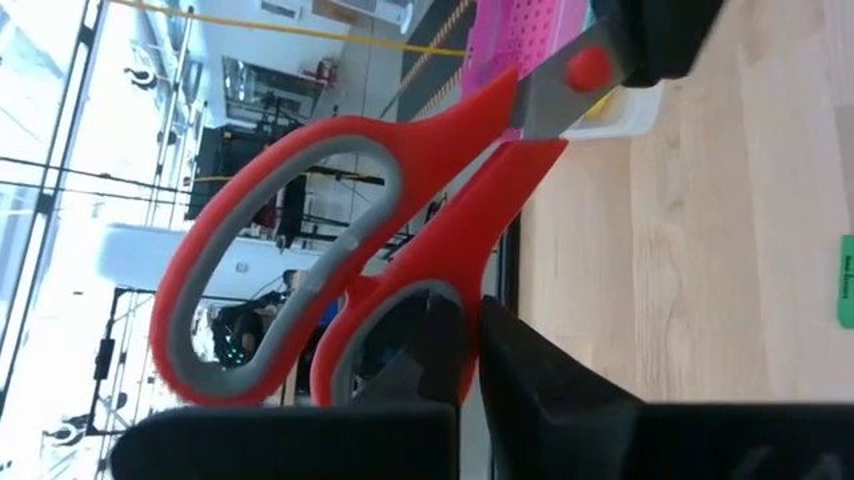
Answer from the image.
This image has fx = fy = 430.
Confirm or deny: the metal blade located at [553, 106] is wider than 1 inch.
no

